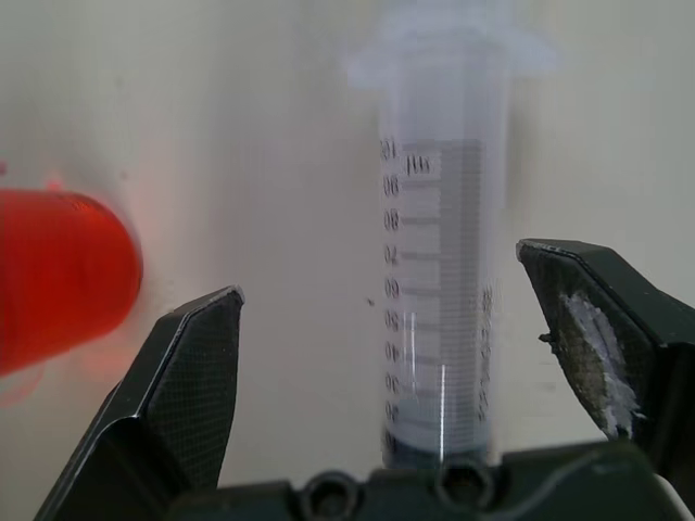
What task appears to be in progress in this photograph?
Positioning to grasp a syringe

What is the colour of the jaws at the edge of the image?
Black

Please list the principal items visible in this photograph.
Syringe, red cylindrical object, gripper jaws, pale surface

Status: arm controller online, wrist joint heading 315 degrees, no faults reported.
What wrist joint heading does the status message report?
315 degrees

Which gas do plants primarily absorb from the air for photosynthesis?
Carbon dioxide

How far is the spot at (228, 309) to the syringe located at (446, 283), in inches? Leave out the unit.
1.9

